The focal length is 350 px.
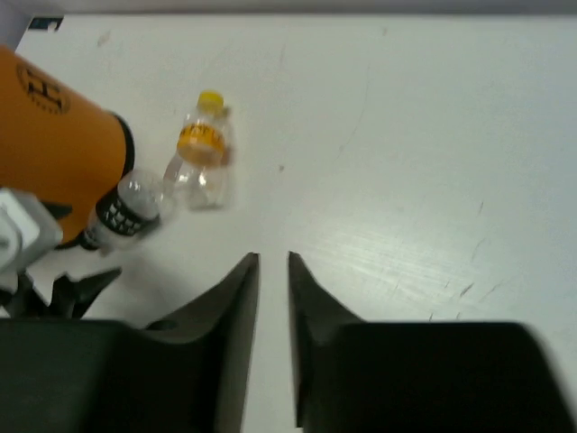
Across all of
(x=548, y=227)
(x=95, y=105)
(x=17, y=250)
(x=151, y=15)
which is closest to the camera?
(x=17, y=250)

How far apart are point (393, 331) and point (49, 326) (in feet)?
0.109

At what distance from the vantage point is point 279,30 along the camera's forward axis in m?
0.479

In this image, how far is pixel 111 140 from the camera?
19.22 inches

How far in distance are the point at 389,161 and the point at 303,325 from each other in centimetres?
32.4

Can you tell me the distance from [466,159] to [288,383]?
0.282 meters

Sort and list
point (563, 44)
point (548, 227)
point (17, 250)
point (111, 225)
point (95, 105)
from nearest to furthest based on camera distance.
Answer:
point (17, 250) < point (548, 227) < point (563, 44) < point (111, 225) < point (95, 105)

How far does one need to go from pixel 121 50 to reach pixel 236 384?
0.676 meters

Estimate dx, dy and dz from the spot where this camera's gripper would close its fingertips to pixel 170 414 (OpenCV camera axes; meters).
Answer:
(-0.010, 0.010, -0.102)

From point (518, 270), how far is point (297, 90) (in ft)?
1.025

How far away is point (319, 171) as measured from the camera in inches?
15.73

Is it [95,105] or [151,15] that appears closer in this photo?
[95,105]

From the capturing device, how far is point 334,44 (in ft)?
1.440

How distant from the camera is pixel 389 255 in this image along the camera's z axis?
34.7cm

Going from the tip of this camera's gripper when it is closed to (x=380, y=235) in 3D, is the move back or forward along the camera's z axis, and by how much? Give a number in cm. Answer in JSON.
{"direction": "forward", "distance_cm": 20.6}

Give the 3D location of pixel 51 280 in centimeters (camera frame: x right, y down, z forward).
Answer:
(-34.8, 8.5, 51.3)

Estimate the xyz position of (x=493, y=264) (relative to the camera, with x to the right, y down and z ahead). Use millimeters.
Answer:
(182, 38, 311)

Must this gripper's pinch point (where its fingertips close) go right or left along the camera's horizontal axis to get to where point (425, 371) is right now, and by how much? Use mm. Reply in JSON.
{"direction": "right", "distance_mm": 18}

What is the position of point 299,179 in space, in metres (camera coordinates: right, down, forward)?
(0.013, -0.048, 0.406)

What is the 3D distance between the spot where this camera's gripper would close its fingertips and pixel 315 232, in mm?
236

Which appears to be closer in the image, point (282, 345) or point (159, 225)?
point (282, 345)

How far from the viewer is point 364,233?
36.2cm

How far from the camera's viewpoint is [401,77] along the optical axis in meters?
0.393

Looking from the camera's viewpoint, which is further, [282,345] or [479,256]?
[282,345]

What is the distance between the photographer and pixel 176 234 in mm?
451

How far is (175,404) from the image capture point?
0.163ft

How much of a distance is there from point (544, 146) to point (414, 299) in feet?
0.605
